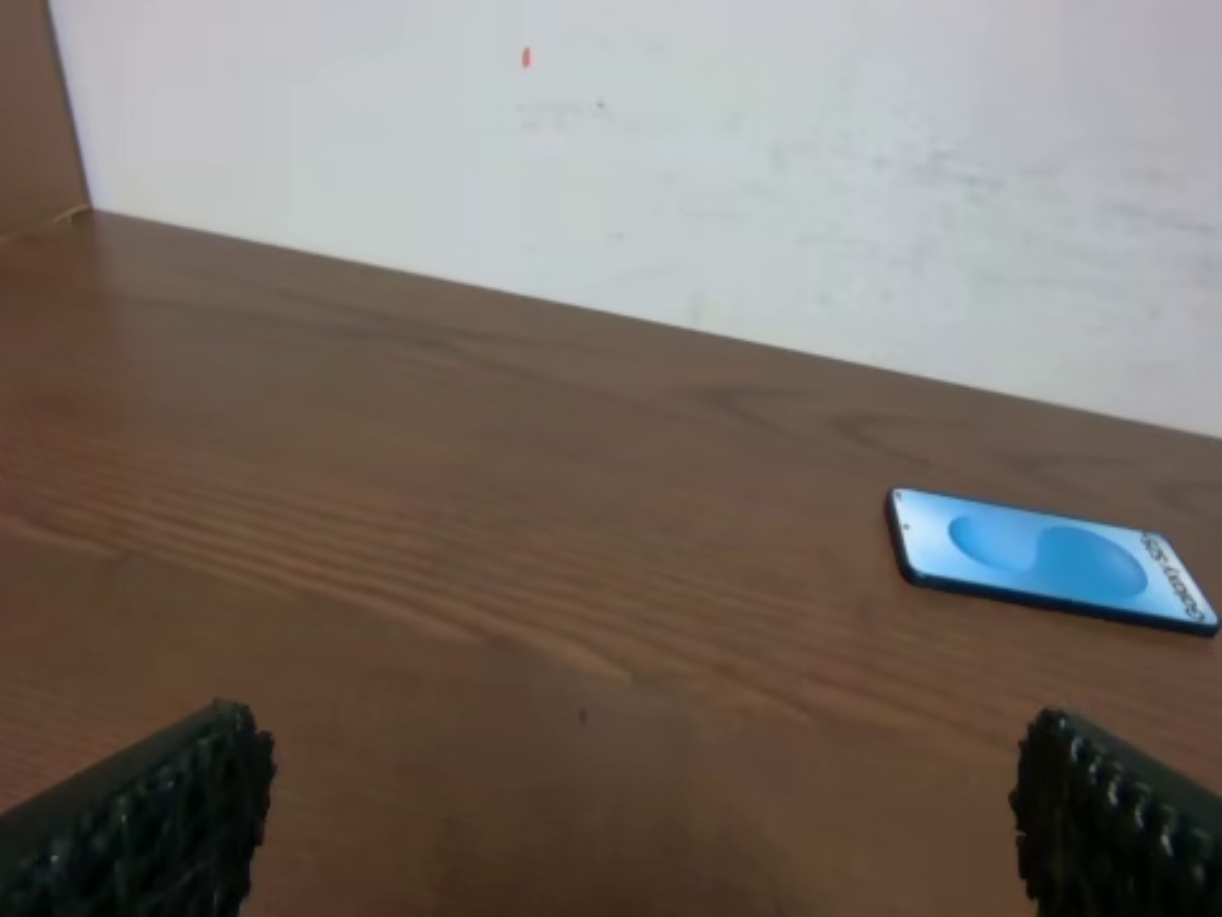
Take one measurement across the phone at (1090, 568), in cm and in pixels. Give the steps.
Physical span ≈ 15.5 cm
Endpoints: (893, 533), (1201, 589)
Span in pixels = √((1201 - 893)² + (589 - 533)²) = 313 px
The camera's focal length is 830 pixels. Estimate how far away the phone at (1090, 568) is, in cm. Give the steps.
Depth = focal length · physical span / span in pixels = 830 · 15.5 / 313 = 41.1 cm
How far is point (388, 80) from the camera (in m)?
0.56
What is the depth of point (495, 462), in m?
0.43
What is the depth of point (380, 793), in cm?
26.3
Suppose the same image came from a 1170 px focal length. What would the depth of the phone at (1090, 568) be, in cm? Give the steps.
Depth = focal length · physical span / span in pixels = 1170 · 15.5 / 313 = 57.9 cm
